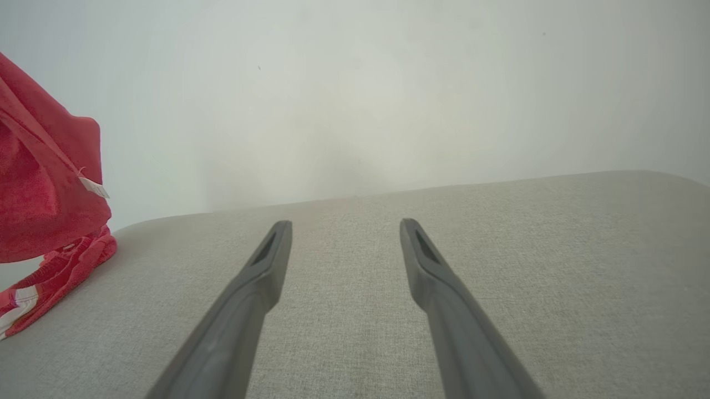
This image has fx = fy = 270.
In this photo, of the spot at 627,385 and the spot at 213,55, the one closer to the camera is the spot at 627,385.
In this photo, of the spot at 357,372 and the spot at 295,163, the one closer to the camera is the spot at 357,372.
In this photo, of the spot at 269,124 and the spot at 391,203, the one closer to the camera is the spot at 391,203.
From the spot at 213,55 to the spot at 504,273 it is 67 cm.
